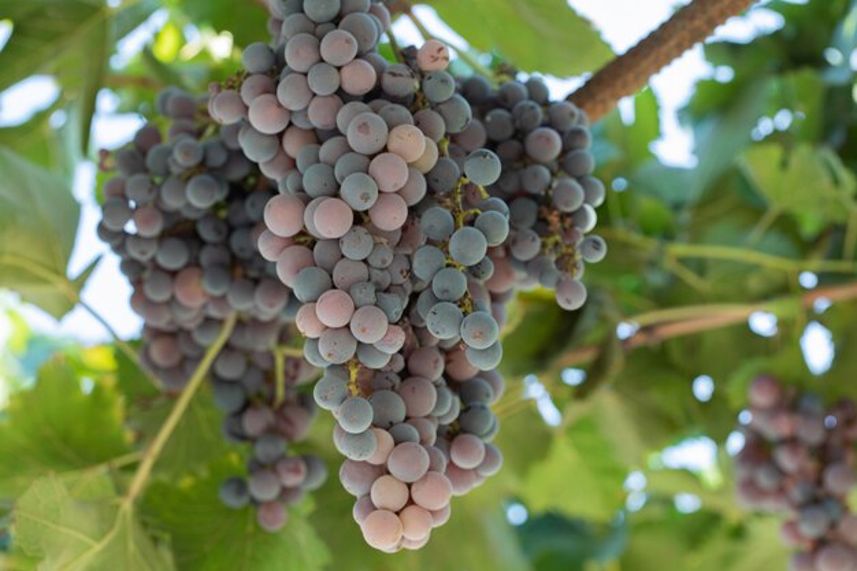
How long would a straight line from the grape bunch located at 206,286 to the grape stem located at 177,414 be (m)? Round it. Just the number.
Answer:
0.08
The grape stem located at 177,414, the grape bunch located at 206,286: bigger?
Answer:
grape bunch
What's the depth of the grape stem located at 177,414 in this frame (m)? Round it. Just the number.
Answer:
0.66
